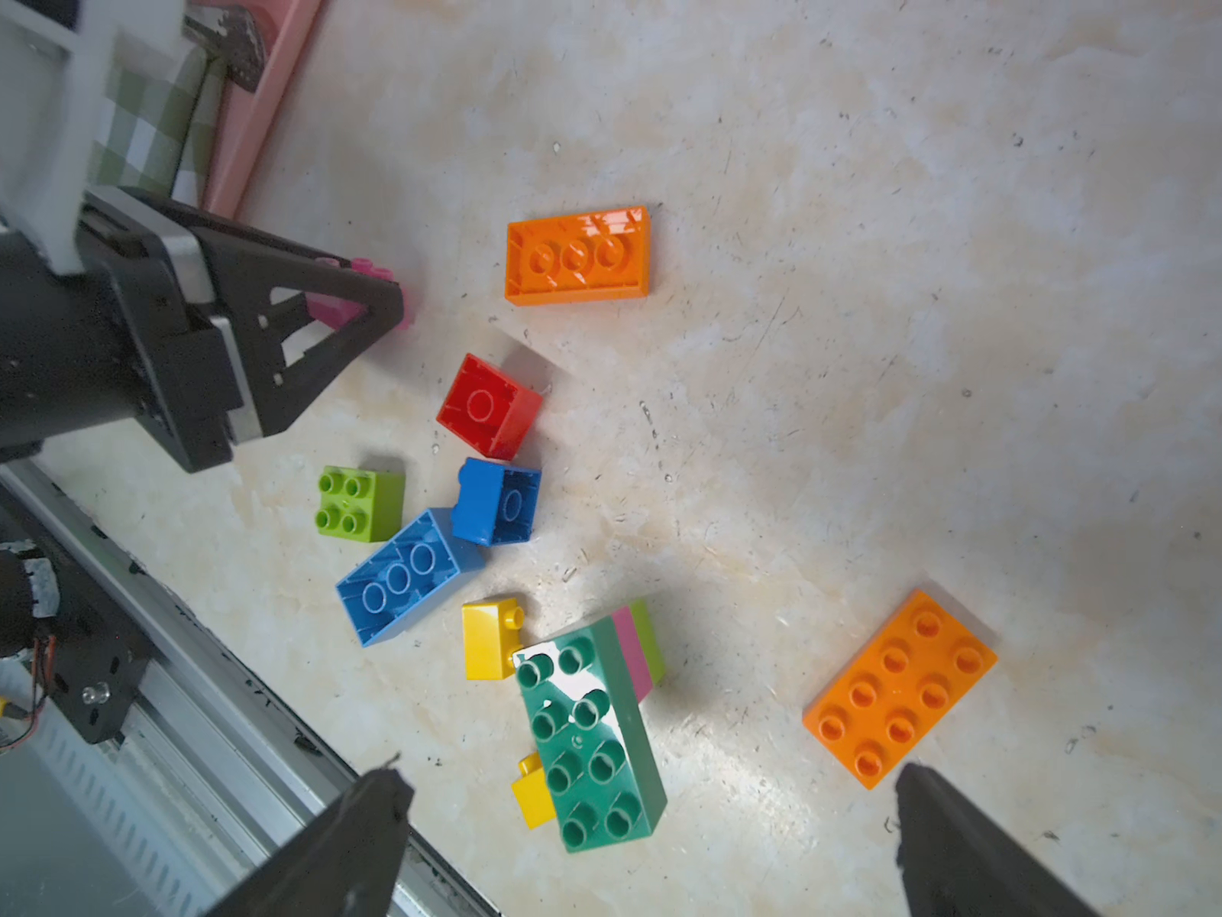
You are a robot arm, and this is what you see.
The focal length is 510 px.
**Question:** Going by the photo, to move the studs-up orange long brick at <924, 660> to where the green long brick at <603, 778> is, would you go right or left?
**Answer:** Left

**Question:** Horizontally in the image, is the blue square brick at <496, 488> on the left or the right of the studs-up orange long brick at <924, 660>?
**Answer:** Left

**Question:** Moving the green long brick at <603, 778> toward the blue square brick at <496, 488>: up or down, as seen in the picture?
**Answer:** Up

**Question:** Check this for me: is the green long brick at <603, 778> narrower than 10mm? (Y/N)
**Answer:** N

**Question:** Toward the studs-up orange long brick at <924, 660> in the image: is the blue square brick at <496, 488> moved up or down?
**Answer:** Down

